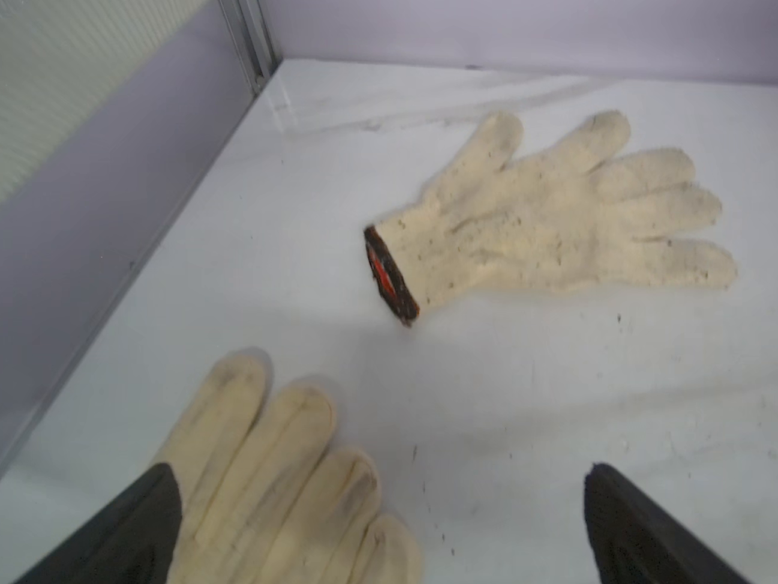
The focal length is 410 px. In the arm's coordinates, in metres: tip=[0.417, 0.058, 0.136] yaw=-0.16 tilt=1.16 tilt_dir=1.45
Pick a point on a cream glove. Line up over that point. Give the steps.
Cream glove: pixel (281, 496)
Going straight down, the gripper lands at: (408, 544)
Offset right in the picture ≈ -0.056 m
Offset up in the picture ≈ 0.017 m
Picture right, in the arm's axes = (cos(yaw), sin(yaw)) = (cos(-0.16), sin(-0.16)) = (0.987, -0.159)
Picture up, in the arm's axes = (-sin(yaw), cos(yaw)) = (0.159, 0.987)
Move = offset right × picture right + offset up × picture up = -0.056 × (0.987, -0.159) + 0.017 × (0.159, 0.987) = (-0.053, 0.026) m
Goal = tip + move = (0.417, 0.058) + (-0.053, 0.026) = (0.364, 0.084) m
Length of the move = √((-0.053)² + 0.026²) = 0.059 m
Lined up already (within 0.02 m)? 0.059 ≥ 0.02, so no
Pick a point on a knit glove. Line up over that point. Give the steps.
Knit glove: pixel (556, 215)
Going straight down, the gripper lands at: (408, 544)
Offset right in the picture ≈ 0.099 m
Offset up in the picture ≈ 0.160 m
Picture right, in the arm's axes = (cos(yaw), sin(yaw)) = (cos(-0.16), sin(-0.16)) = (0.987, -0.159)
Picture up, in the arm's axes = (-sin(yaw), cos(yaw)) = (0.159, 0.987)
Move = offset right × picture right + offset up × picture up = 0.099 × (0.987, -0.159) + 0.160 × (0.159, 0.987) = (0.123, 0.142) m
Goal = tip + move = (0.417, 0.058) + (0.123, 0.142) = (0.540, 0.200) m
Length of the move = √(0.123² + 0.142²) = 0.188 m
Lined up already (within 0.02 m)? 0.188 ≥ 0.02, so no
